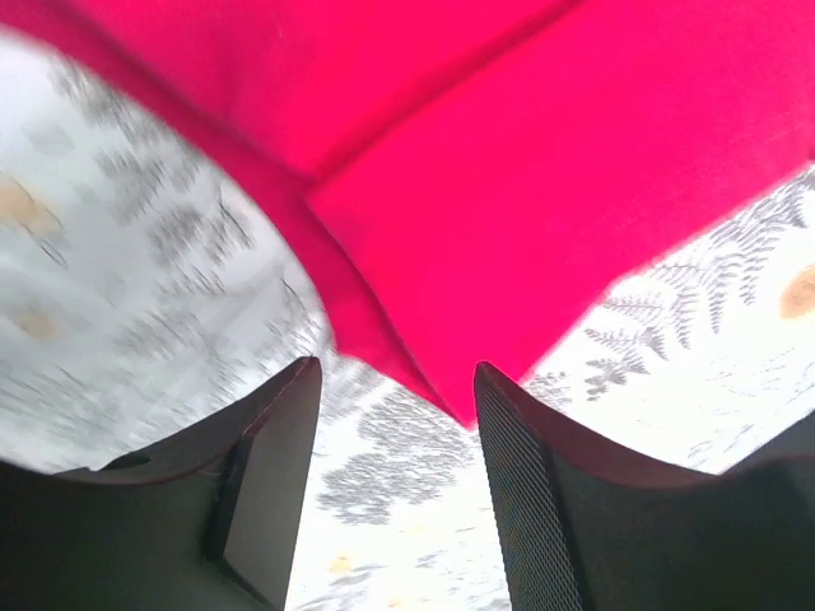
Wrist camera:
Relative to where the hand is now, is the red cloth at [497, 155] left or right?
A) left B) right
Answer: B
fingers to the floral cloth at [157, 298] how far
A) 52 millimetres B) 92 millimetres
Answer: B
Tool tip moves 50 millimetres along its heading. Still short of the red cloth at [497, 155] afterwards?
A) No B) Yes
Answer: B
